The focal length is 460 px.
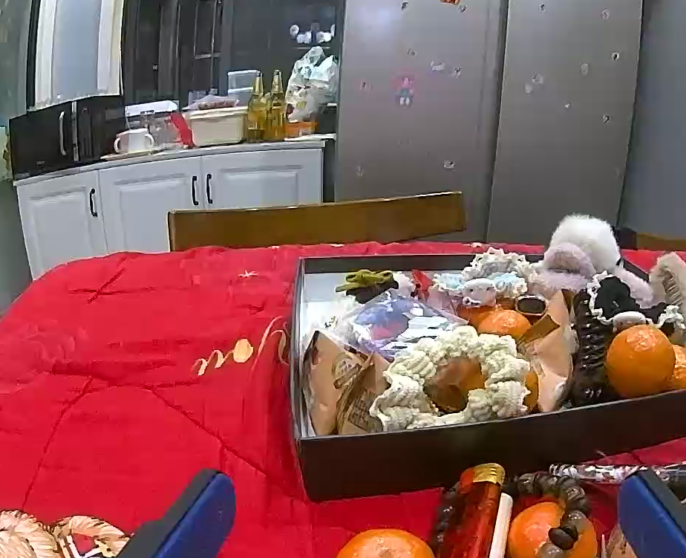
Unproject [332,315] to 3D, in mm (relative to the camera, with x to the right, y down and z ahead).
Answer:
(-7, 23, 294)

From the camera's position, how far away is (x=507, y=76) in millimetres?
1125

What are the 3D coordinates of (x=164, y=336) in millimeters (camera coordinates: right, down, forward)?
(-140, 40, 333)

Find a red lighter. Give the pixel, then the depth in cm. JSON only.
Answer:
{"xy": [467, 549], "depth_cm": 13.3}

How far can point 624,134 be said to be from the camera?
1178mm

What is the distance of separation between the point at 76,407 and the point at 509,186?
1.236 metres

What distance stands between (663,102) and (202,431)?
1.456 m

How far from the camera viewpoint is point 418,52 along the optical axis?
3.623 ft

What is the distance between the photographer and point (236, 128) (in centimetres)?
163.0

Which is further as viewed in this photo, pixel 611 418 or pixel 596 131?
pixel 596 131

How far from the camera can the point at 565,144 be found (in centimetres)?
119.3

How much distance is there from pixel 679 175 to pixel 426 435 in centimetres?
130.3

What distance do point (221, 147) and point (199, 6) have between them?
0.841 m

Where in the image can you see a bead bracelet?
(555, 533)

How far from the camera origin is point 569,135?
1.183 metres

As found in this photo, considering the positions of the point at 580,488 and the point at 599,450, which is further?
the point at 599,450

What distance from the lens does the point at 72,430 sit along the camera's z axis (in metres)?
0.231

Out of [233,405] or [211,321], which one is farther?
[211,321]

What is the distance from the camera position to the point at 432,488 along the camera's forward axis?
0.636 feet
